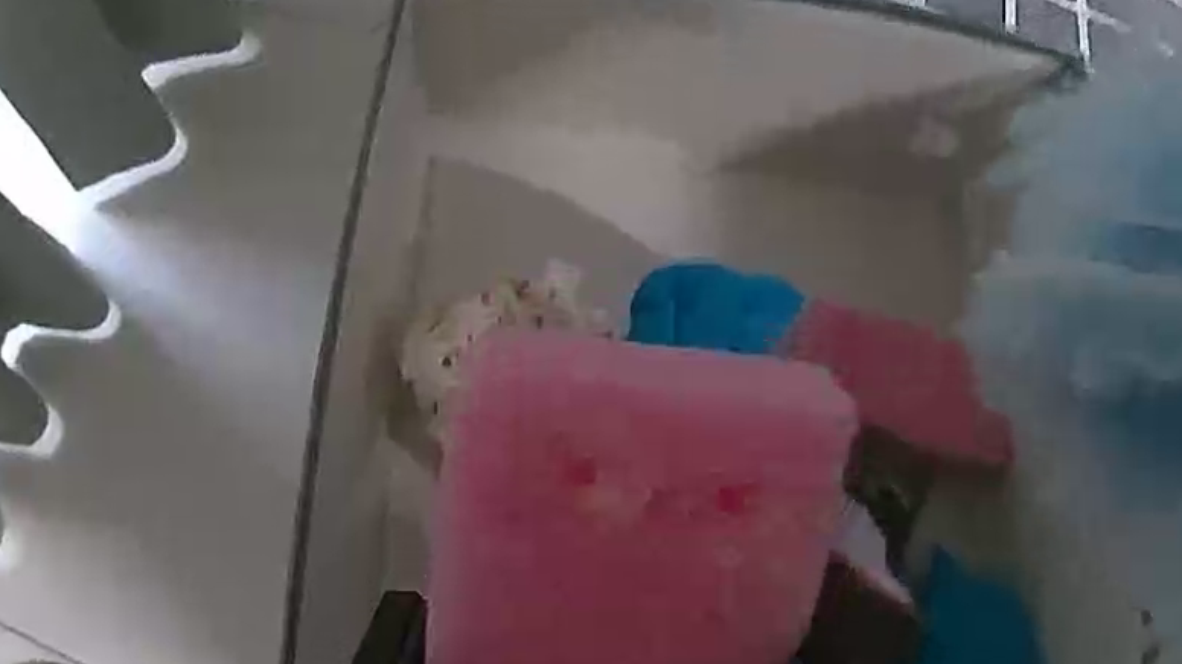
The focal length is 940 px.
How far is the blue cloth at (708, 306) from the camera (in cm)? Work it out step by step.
Real span: about 4.4 cm
Endpoints: (631, 298), (800, 316)
Span in pixels = sqrt((800 - 631)^2 + (316 - 298)^2) = 170 px
Distance = focal length * real span / span in pixels = 940 * 4.4 / 170 = 24.3 cm
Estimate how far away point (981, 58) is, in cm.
25.0
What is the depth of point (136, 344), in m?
0.848
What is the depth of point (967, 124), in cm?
28.3
